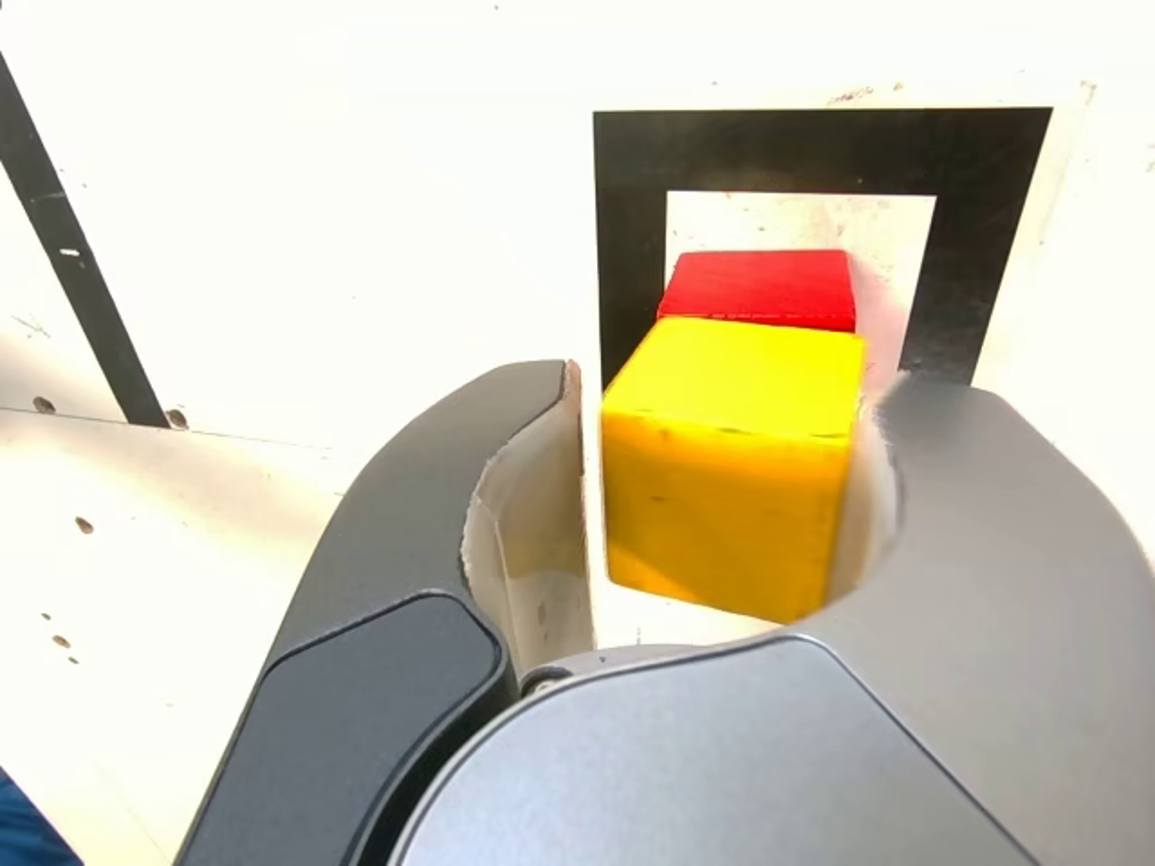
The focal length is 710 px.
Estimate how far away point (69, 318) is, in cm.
24.9
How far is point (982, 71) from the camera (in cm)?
14.4
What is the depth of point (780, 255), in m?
0.172
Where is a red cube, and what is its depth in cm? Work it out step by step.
Location: (758, 291)
Edge pixels: (666, 290), (852, 290)
Size in the image = 852 - 666 = 186 px
Actual size ≈ 4.0 cm
Distance from the camera = focal length * actual size / size in the image = 710 * 4.0 / 186 = 15.3 cm
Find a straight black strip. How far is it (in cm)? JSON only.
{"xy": [62, 251], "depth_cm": 23.3}
